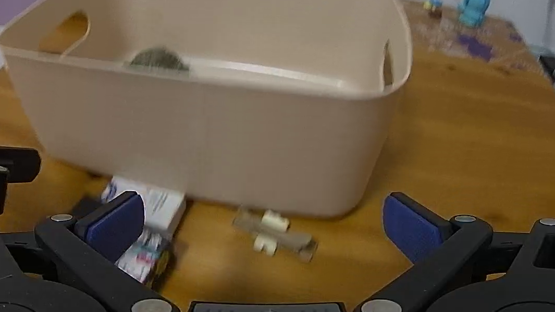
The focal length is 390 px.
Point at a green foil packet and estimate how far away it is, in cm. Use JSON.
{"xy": [160, 60], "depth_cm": 38.6}
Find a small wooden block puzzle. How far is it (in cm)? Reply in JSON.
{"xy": [274, 233], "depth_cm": 25.0}
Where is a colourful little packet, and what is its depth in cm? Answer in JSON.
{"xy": [147, 253], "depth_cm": 21.5}
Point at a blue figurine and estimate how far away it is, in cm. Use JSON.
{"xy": [471, 3], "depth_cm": 54.4}
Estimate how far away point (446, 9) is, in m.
0.612
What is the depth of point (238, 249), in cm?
24.8
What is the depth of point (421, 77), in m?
0.430
